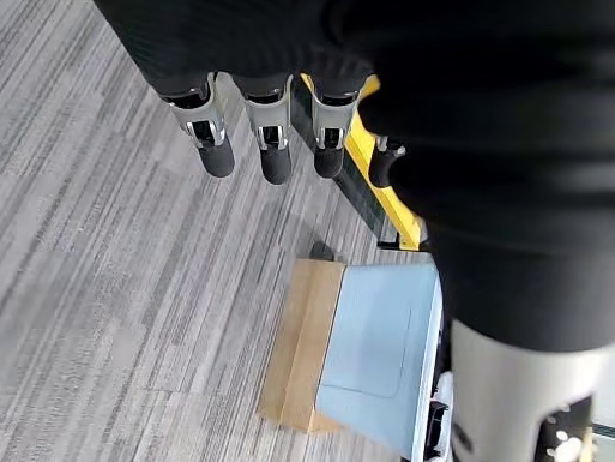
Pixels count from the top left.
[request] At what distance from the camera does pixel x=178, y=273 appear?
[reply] approximately 716 millimetres
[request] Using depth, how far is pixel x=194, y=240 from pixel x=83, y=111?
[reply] approximately 290 millimetres
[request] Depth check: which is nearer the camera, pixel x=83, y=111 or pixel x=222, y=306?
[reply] pixel x=83, y=111
